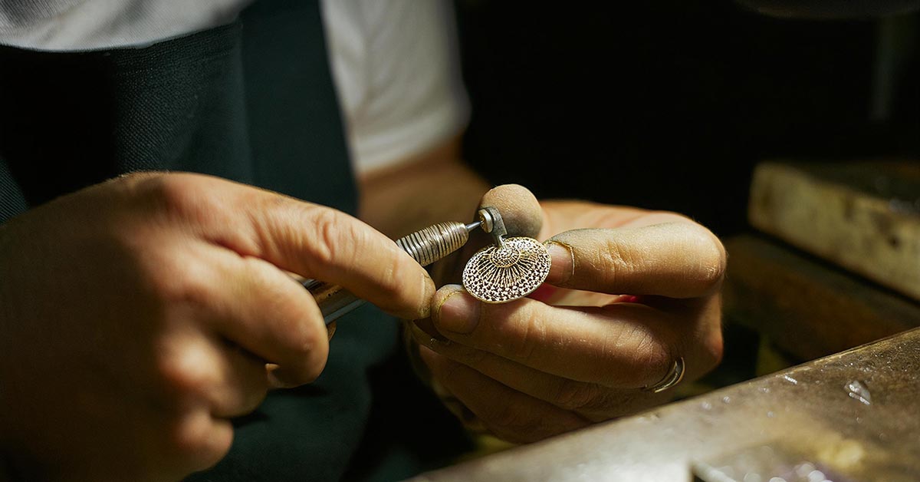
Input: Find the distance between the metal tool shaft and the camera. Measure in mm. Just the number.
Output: 309
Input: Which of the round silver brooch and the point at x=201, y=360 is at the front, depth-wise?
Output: point at x=201, y=360
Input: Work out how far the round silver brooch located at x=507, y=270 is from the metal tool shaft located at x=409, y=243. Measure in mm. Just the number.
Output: 33
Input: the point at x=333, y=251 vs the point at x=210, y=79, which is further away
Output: point at x=210, y=79
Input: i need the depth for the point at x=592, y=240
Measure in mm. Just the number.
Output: 325
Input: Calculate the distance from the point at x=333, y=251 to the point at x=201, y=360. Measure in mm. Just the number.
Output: 47
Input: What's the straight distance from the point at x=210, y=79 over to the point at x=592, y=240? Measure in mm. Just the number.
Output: 159
